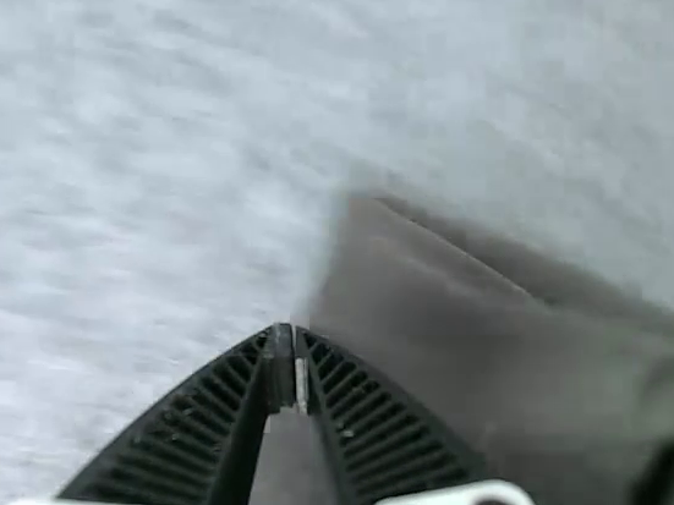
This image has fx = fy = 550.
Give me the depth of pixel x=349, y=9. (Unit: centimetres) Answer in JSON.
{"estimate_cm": 13.0}
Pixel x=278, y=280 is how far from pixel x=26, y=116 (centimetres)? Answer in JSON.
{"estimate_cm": 7.4}
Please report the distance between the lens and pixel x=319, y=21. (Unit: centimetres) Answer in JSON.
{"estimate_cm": 13.0}
